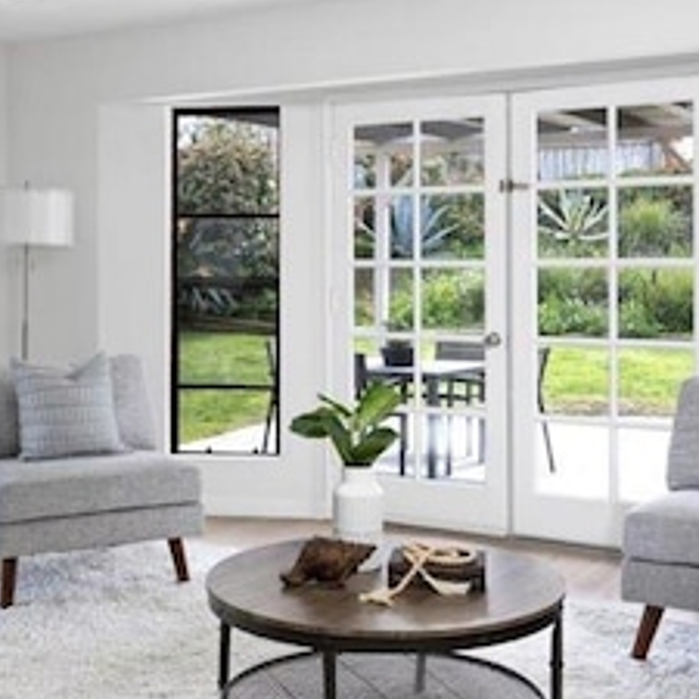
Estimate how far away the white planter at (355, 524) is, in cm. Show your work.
Edges: (364, 468), (361, 568)
True size: about 29.2 cm
Size in the image = sqrt((364 - 361)^2 + (568 - 468)^2) = 100 px
Focal length: about 1210 px
Depth = focal length * true size / size in the image = 1210 * 29.2 / 100 = 353.3 cm
